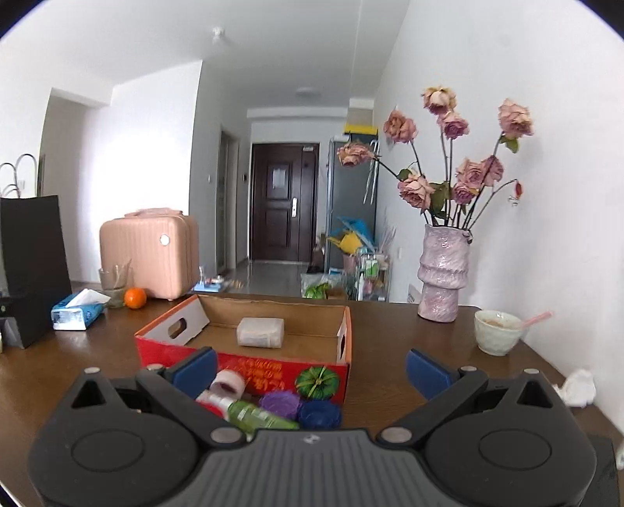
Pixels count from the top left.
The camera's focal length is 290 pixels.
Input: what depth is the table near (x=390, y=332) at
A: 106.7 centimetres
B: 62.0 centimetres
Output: B
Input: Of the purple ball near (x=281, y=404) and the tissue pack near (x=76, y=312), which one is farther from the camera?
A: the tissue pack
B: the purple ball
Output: A
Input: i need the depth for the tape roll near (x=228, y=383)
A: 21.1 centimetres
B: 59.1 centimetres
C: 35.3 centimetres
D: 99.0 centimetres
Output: C
